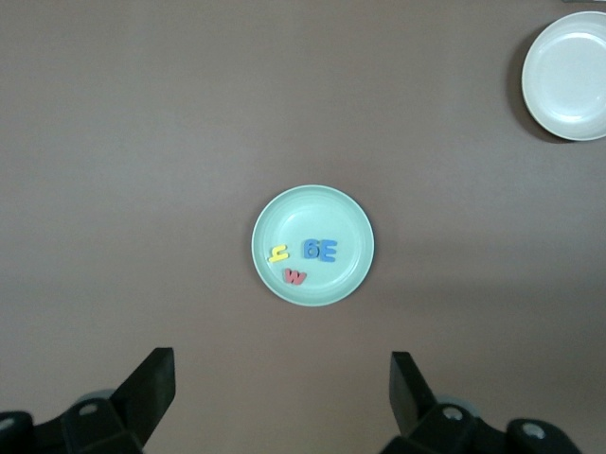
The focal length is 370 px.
point 241,395 camera range ... 64.9 centimetres.
point 179,241 camera range ... 62.7 centimetres.
point 590,392 camera range ... 64.7 centimetres.
